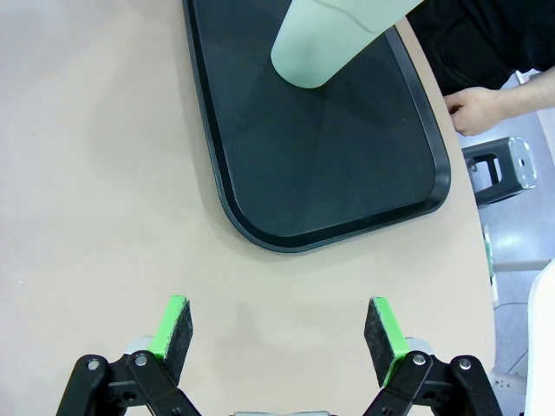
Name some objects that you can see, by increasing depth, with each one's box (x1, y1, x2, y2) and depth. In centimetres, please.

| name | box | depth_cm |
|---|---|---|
| black tray | [184, 0, 450, 252] | 28.1 |
| gray plastic stool | [462, 137, 537, 206] | 112.3 |

